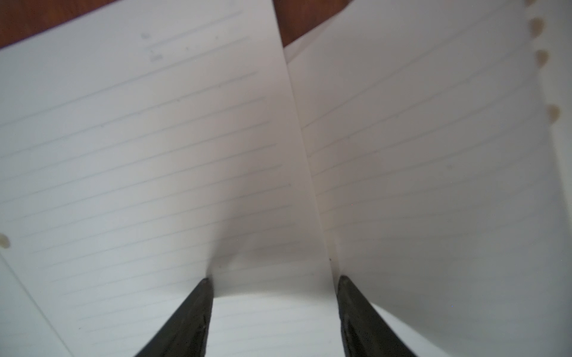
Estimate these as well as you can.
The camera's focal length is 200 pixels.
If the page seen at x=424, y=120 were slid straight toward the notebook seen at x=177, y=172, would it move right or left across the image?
left

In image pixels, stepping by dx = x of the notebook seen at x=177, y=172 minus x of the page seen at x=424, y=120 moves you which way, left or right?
left

